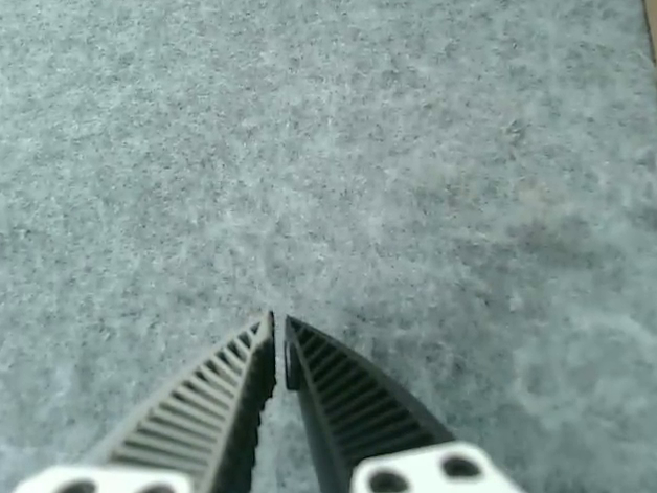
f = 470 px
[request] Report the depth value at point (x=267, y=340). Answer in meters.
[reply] 0.117 m
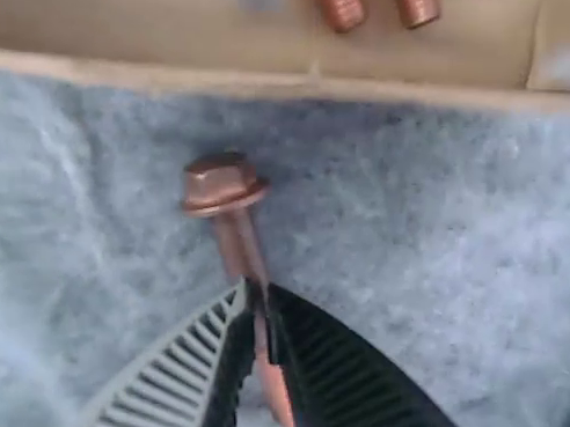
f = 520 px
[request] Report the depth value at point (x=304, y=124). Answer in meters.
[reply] 0.127 m
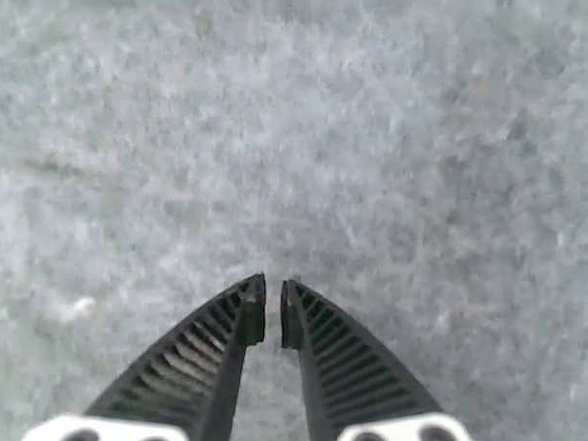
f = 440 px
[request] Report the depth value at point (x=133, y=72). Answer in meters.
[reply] 0.152 m
